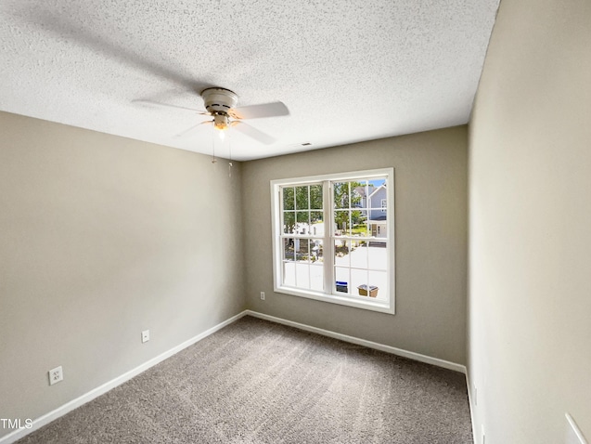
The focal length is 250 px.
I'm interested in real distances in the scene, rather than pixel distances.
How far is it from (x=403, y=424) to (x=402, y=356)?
929 millimetres

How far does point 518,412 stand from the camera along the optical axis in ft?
2.67

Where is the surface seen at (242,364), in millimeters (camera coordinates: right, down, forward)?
(-568, 1530, 2730)

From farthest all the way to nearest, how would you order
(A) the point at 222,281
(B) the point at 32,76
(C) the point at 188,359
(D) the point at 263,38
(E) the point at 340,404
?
(A) the point at 222,281
(C) the point at 188,359
(E) the point at 340,404
(B) the point at 32,76
(D) the point at 263,38

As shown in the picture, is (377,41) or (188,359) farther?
(188,359)

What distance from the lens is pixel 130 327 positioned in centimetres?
260

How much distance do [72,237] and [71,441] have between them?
153 cm

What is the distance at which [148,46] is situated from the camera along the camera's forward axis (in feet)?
3.97

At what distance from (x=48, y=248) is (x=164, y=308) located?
126cm

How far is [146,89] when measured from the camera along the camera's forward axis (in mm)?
1613

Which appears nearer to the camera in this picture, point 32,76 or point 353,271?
point 32,76

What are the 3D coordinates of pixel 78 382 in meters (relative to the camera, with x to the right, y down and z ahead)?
(-1.89, 1.40, 2.22)

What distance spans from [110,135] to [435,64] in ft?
9.07

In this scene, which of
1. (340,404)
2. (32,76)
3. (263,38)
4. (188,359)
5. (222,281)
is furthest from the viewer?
(222,281)

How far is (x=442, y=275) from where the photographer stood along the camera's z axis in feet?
8.34

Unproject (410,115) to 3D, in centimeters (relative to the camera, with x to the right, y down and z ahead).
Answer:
(96, -89, 212)

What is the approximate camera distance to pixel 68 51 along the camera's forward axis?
4.03 feet

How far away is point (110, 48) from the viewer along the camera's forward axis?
121 cm

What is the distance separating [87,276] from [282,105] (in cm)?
229

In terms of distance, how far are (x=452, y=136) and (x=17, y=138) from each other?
3636 millimetres

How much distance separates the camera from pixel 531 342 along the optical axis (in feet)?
2.27

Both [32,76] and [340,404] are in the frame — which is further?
[340,404]

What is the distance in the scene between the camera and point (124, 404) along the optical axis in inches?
86.9
